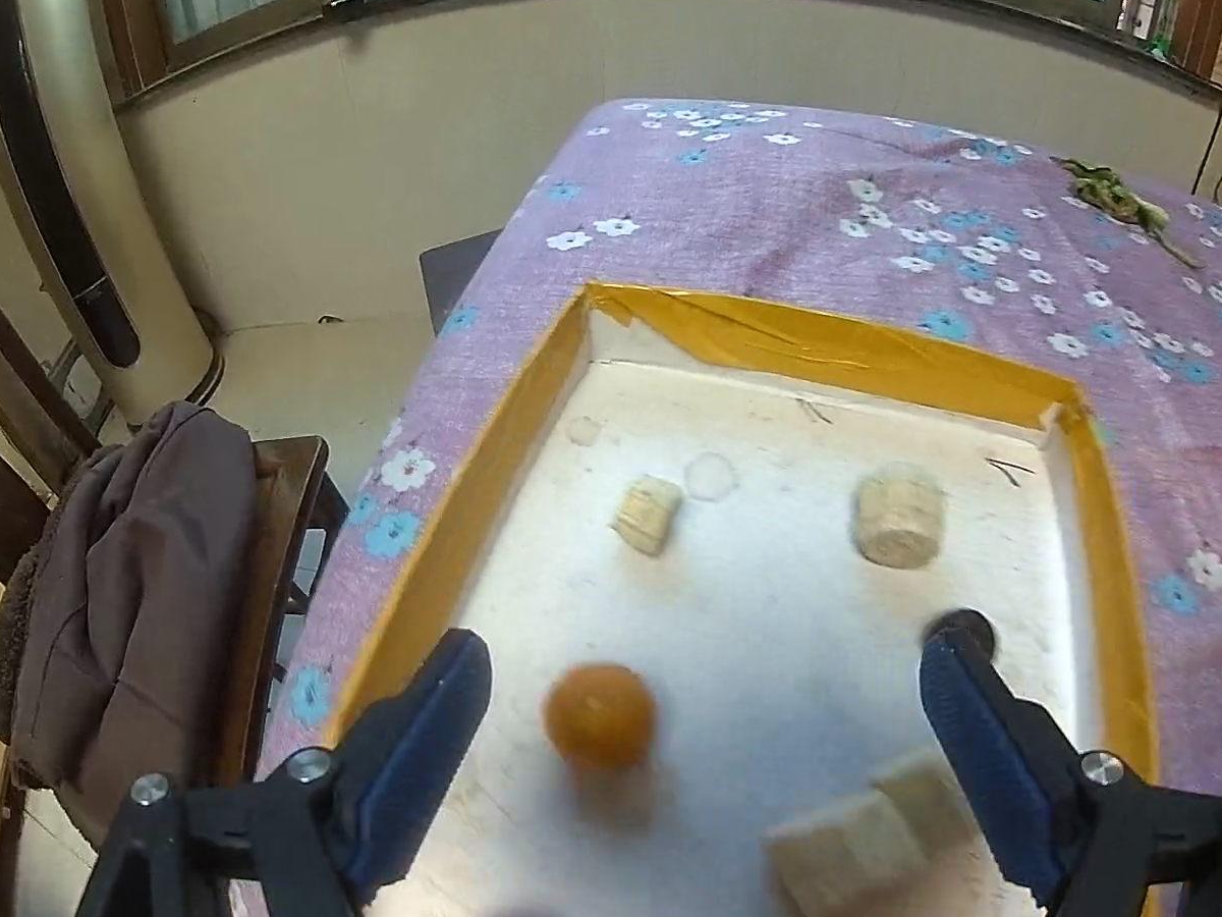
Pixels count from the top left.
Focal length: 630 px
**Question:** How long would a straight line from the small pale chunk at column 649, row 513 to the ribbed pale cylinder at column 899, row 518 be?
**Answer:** 9 centimeters.

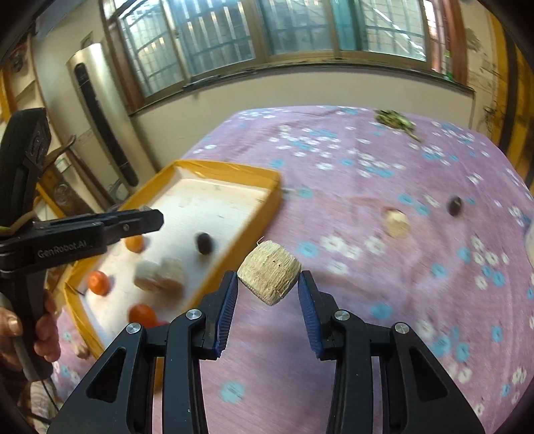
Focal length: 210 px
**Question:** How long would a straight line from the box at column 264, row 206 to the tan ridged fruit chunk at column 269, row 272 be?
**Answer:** 13 centimeters.

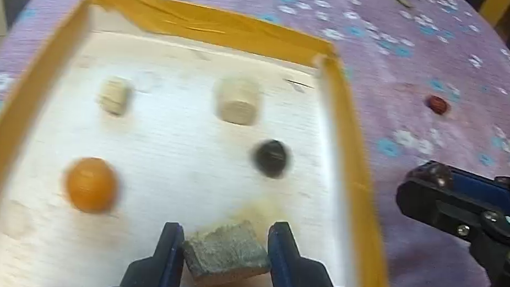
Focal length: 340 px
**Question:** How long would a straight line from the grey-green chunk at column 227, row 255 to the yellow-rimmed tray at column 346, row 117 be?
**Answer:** 18 centimeters.

